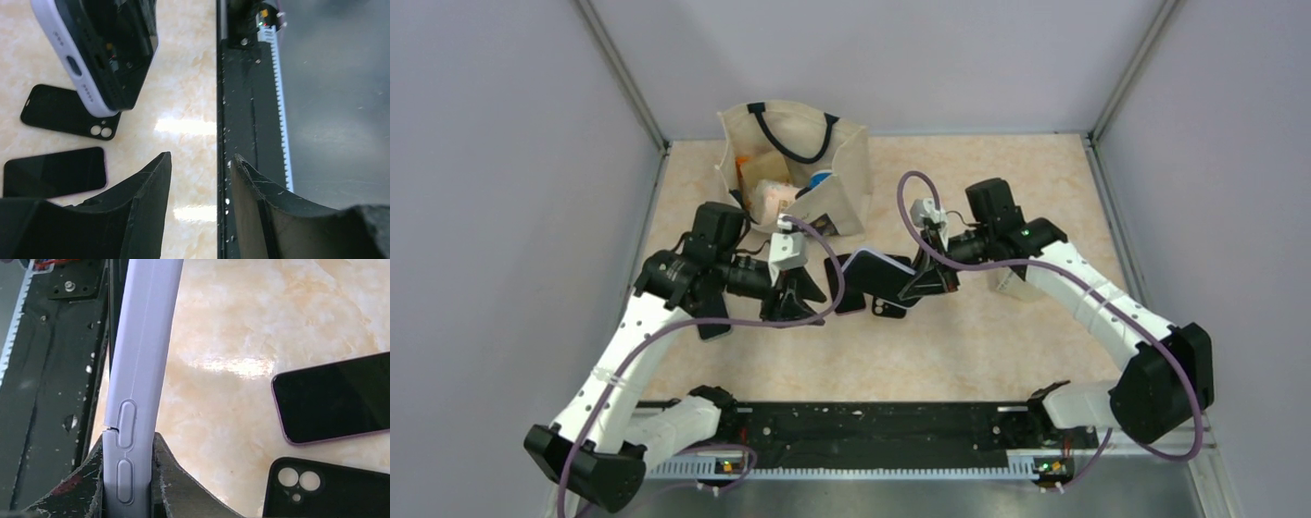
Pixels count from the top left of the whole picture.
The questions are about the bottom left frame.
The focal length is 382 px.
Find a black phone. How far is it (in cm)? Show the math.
Position in the image: (370, 392)
Endpoints: (362, 357), (377, 431)
Size in the image = sqrt((377 - 362)^2 + (431 - 357)^2) = 76 px
Physical size: about 6.9 cm
Depth = focal length * physical size / size in the image = 382 * 6.9 / 76 = 34.7 cm
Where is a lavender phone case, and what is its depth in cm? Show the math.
Position in the image: (144, 309)
Endpoints: (109, 381), (161, 387)
Size in the image = sqrt((161 - 109)^2 + (387 - 381)^2) = 52 px
Physical size: about 1.2 cm
Depth = focal length * physical size / size in the image = 382 * 1.2 / 52 = 8.8 cm
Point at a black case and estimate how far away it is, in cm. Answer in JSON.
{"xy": [387, 498], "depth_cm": 30.0}
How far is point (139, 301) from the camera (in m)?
0.082
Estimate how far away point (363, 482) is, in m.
0.309
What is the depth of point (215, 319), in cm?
41.6
